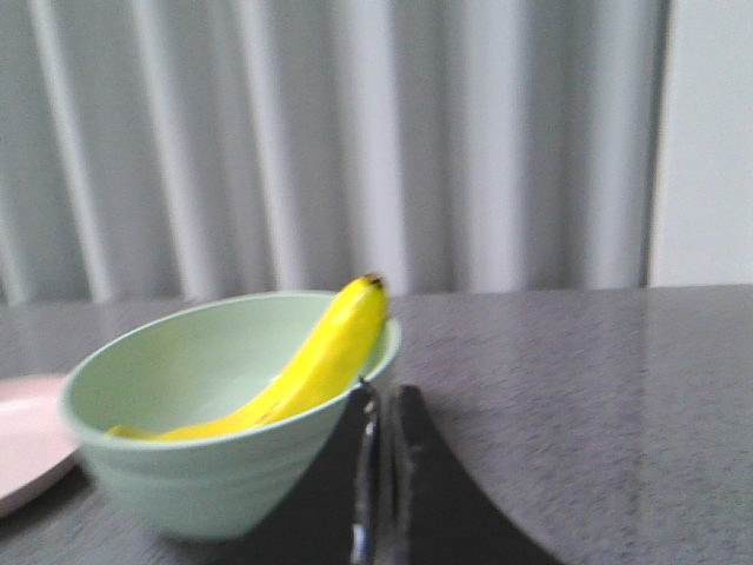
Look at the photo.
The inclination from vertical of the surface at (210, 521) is 19 degrees.
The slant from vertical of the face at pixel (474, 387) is 90 degrees.
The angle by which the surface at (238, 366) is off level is 68 degrees.
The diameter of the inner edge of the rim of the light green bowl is 187 mm.
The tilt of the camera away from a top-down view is 72 degrees.
